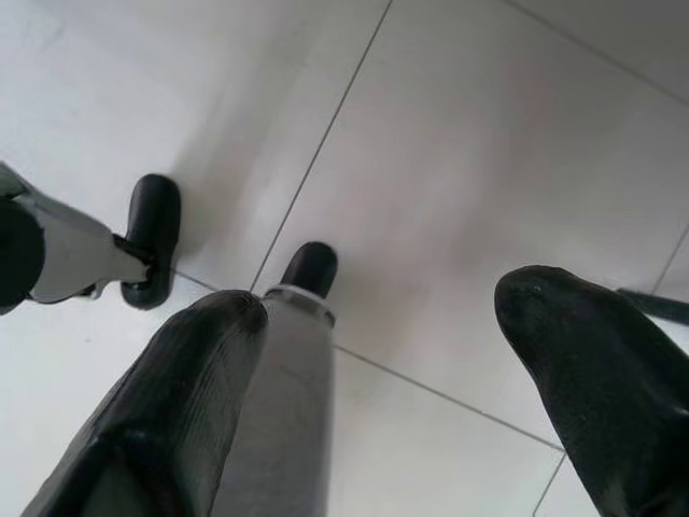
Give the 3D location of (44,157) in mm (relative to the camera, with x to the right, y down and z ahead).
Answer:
(-406, -129, 589)

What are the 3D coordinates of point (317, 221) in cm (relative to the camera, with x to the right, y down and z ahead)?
(-3.9, -4.4, 60.5)

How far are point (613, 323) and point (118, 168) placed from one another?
25.36 inches

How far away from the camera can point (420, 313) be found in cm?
61.4

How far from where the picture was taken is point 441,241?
0.614 m

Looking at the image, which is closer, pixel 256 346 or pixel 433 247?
pixel 256 346

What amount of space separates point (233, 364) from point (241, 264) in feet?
1.750

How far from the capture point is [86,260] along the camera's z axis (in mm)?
398

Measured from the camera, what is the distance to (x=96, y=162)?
592 millimetres

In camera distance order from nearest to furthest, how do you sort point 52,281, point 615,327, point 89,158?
1. point 615,327
2. point 52,281
3. point 89,158

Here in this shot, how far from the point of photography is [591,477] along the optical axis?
0.072 metres

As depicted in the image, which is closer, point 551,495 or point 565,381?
point 565,381

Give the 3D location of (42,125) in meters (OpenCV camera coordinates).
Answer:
(-0.410, -0.173, 0.590)

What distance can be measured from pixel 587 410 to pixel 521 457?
660mm

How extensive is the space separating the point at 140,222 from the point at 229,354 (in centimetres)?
55.8

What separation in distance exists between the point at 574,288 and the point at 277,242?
0.542m

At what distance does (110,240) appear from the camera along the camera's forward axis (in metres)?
0.449

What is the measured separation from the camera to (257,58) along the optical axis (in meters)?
0.598

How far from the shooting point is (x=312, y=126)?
1.975 ft

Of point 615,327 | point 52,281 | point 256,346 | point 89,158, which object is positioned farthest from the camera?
point 89,158

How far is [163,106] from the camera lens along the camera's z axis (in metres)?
0.597

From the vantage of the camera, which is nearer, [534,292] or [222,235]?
[534,292]

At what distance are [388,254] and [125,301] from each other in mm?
365
